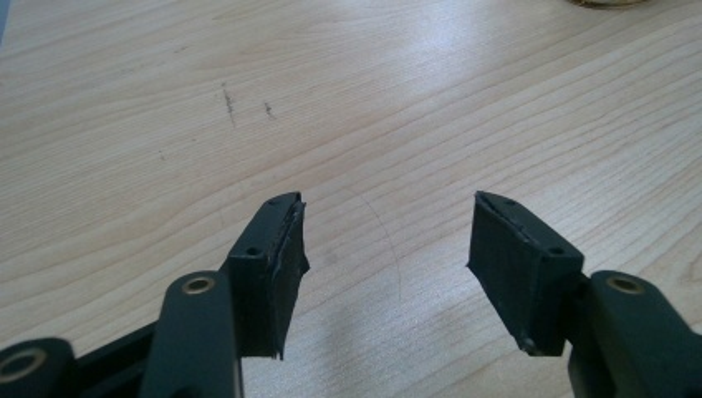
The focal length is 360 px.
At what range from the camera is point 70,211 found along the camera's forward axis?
0.184 m

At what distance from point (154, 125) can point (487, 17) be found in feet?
0.717

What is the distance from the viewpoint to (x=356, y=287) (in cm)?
14.4

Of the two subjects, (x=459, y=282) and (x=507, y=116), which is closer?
(x=459, y=282)

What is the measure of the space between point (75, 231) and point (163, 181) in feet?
0.154

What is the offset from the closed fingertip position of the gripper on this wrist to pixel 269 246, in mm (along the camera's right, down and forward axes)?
(-27, 2, -38)

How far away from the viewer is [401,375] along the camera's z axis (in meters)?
0.125

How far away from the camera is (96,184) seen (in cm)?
19.1

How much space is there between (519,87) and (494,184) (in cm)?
6.8

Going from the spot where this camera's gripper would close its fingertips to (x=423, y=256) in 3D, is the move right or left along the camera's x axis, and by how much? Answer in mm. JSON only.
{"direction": "right", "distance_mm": 20}

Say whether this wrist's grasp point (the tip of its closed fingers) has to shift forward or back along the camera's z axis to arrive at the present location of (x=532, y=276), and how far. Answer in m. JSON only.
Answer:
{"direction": "back", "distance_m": 0.041}

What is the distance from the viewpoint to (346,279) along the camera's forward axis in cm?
14.6

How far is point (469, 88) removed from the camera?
0.198m

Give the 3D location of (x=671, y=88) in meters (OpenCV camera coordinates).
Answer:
(0.163, -0.056, 0.181)

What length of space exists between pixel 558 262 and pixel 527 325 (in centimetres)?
1.6

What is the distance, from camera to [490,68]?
20.4 cm

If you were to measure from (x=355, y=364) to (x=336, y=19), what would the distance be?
8.71 inches

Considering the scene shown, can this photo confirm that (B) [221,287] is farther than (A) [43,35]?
No

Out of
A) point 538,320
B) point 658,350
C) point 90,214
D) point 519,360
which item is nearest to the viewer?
point 658,350

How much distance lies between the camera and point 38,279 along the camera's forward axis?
0.536ft

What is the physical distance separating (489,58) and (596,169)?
8.9 centimetres

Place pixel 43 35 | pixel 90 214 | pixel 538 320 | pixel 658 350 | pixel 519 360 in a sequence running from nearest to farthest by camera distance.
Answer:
pixel 658 350 < pixel 538 320 < pixel 519 360 < pixel 90 214 < pixel 43 35

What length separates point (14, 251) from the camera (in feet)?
0.571

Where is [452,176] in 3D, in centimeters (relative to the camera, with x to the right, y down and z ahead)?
(4.7, -1.1, 16.8)

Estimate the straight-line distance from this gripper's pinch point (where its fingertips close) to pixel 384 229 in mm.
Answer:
44

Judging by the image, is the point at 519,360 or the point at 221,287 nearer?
the point at 221,287

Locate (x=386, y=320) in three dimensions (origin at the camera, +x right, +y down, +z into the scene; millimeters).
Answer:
(13, 46, 136)
